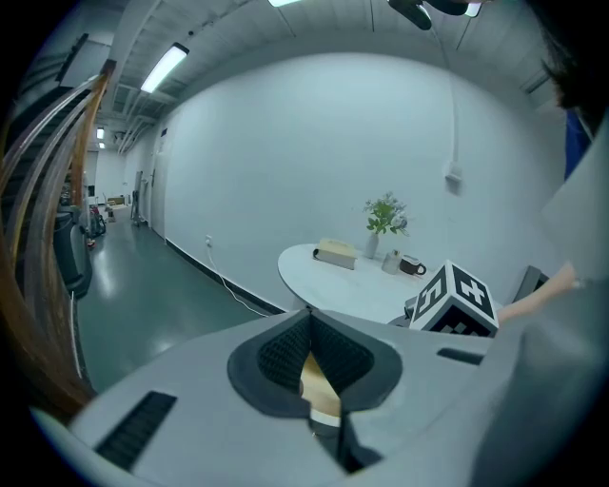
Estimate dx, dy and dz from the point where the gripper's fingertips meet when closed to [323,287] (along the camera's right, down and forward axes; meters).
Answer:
(0.033, 0.065, 0.245)

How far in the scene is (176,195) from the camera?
141.0 cm

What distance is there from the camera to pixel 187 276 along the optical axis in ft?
4.171

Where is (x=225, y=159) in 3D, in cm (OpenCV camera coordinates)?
(-69.2, -70.6, 103.9)

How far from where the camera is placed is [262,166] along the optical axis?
93.5 cm

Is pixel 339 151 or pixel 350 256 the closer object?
pixel 350 256

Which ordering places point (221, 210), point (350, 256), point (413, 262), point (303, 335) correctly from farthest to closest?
point (221, 210), point (413, 262), point (350, 256), point (303, 335)

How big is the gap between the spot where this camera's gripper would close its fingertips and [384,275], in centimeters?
50.7

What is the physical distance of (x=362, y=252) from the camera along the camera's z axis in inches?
29.54

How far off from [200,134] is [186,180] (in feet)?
1.762

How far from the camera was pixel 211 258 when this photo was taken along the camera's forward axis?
4.288ft

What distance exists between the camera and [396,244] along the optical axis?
0.746m

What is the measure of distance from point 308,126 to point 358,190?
20.78 inches

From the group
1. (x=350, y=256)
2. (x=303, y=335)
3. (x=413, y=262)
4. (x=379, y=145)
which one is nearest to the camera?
(x=303, y=335)

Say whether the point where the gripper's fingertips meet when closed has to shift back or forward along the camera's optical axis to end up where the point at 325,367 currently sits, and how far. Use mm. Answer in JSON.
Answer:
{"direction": "back", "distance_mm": 28}

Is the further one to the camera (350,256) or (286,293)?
(286,293)

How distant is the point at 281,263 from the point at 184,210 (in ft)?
5.628

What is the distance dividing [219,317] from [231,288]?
34.3 cm

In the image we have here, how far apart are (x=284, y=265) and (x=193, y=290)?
4.211 feet

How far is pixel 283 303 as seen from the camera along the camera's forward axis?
3.608ft

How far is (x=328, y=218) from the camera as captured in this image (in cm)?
85.0

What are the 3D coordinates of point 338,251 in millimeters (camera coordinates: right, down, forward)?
(117, 38, 527)

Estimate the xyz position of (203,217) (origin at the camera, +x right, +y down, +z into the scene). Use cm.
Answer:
(-104.0, -24.3, 125.3)

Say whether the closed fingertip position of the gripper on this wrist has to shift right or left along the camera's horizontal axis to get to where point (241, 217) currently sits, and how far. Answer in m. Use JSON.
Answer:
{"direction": "left", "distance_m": 0.527}

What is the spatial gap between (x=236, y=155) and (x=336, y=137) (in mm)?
793

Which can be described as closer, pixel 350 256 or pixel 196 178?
pixel 350 256

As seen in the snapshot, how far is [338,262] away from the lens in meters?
0.509
